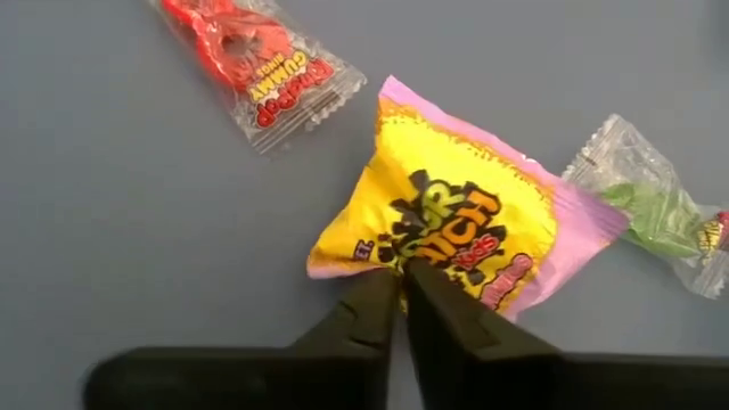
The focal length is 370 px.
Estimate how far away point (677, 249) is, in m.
0.135
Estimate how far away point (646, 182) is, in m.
0.143
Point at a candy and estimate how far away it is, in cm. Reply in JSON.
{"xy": [457, 204], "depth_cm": 9.3}
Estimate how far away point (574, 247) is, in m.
0.100
